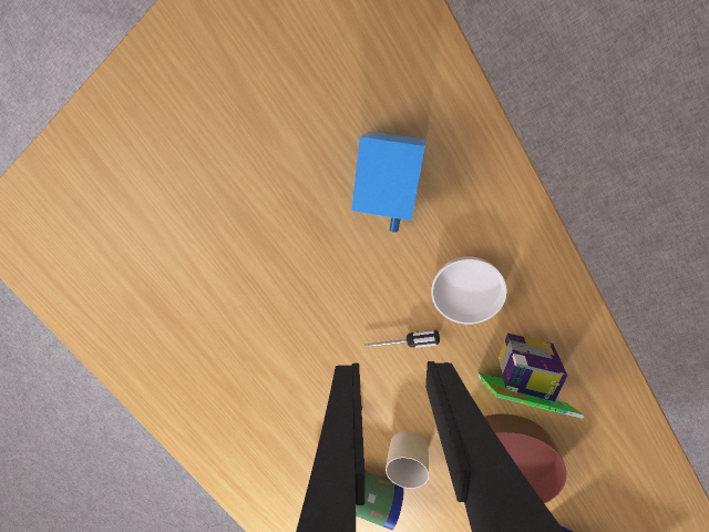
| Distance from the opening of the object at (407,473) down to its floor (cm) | 4 centimetres |
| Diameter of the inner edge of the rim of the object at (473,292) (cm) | 8 centimetres |
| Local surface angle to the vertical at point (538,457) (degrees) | 90° |
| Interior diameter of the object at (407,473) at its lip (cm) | 6 centimetres |
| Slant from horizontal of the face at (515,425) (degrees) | 84° |
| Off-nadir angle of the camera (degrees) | 26° |
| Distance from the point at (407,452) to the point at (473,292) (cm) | 25 centimetres |
